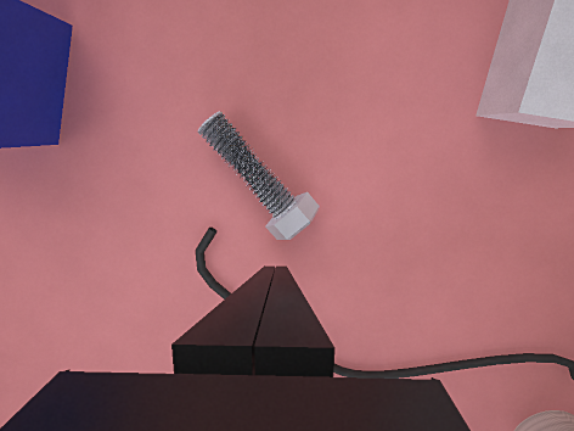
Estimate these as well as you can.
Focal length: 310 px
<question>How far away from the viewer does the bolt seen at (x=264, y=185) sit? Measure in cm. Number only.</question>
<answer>15.3</answer>
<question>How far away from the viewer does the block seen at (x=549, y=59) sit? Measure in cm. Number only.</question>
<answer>12.5</answer>
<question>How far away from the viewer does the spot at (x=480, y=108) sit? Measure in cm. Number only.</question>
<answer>15.7</answer>
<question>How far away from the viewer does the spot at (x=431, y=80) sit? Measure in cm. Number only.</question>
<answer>15.7</answer>
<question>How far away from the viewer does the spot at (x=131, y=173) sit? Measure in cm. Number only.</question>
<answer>17.2</answer>
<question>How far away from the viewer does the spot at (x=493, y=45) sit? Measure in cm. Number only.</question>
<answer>15.2</answer>
